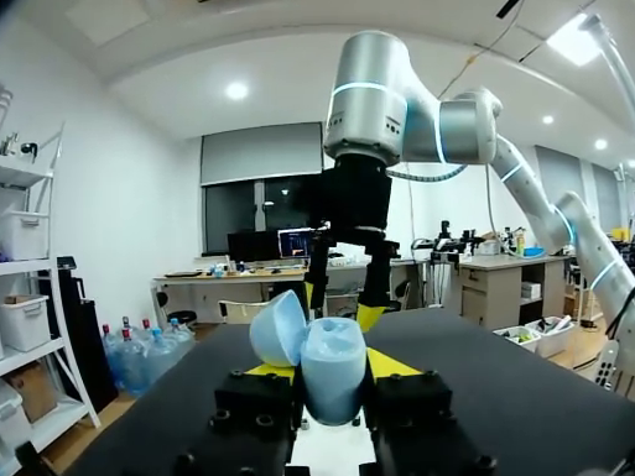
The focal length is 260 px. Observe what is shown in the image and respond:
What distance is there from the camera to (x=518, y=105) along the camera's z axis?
6.675 feet

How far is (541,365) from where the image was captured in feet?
0.865

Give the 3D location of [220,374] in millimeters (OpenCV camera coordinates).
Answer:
(-175, 238, 395)

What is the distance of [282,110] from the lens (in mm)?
2612

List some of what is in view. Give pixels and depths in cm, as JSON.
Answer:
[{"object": "earbud case", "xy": [333, 377], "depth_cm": 8.4}]

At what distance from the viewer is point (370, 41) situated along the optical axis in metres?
0.259

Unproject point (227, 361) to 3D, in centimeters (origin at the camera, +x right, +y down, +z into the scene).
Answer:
(-18.2, 24.1, 45.2)

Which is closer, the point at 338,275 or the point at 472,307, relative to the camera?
the point at 472,307

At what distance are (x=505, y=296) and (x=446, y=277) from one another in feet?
2.574

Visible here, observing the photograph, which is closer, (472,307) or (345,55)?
(345,55)

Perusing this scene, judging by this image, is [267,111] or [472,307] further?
[267,111]

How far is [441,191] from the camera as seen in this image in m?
2.791

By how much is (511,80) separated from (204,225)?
375.9 centimetres

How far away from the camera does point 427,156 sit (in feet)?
1.093

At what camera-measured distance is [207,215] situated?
3000mm

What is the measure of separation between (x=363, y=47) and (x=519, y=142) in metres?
4.267

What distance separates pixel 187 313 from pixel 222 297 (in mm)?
617

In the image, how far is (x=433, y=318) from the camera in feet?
2.027
